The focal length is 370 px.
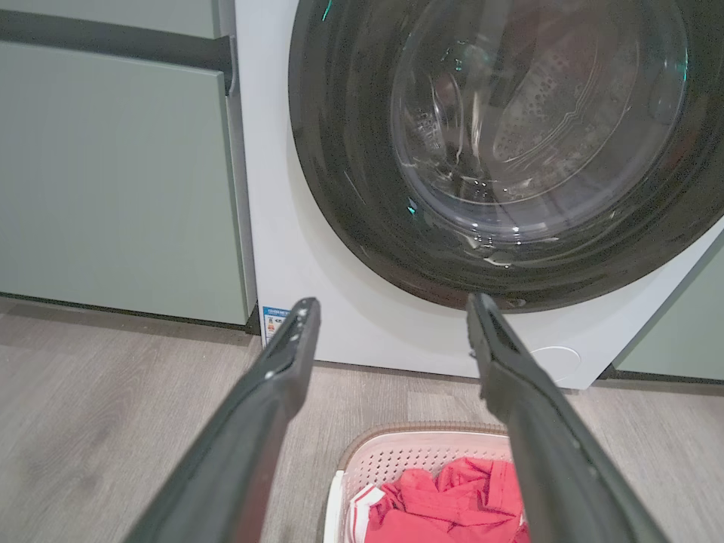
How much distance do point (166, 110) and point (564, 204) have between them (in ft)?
1.539

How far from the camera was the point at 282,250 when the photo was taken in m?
0.505

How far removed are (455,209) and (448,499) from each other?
0.363 m

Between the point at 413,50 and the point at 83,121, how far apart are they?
0.371m

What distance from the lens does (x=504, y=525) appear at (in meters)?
0.433

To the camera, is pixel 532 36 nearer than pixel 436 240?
Yes

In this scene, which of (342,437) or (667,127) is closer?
(667,127)

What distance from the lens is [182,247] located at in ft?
1.756

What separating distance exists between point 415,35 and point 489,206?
216 mm

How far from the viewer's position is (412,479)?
1.549 ft

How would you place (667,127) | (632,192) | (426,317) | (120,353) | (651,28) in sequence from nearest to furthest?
1. (651,28)
2. (667,127)
3. (632,192)
4. (426,317)
5. (120,353)

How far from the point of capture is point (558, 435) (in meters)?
0.060

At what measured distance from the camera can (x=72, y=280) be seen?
1.962 ft

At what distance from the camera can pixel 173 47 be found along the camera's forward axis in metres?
0.370

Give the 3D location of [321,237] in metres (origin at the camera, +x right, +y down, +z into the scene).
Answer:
(-0.051, -0.044, 0.481)

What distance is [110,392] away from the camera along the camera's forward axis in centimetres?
62.4

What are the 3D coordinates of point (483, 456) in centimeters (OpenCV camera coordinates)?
(15.8, 24.1, 46.7)

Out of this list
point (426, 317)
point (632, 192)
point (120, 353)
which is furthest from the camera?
point (120, 353)

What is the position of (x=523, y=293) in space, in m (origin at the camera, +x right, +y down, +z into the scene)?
(0.213, 0.030, 0.467)

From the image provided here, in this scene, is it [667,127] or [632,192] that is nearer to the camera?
[667,127]

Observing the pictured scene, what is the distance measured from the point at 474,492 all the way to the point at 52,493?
1.801 feet

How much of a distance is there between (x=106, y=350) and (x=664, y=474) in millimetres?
991

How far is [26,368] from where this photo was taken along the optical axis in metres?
0.644
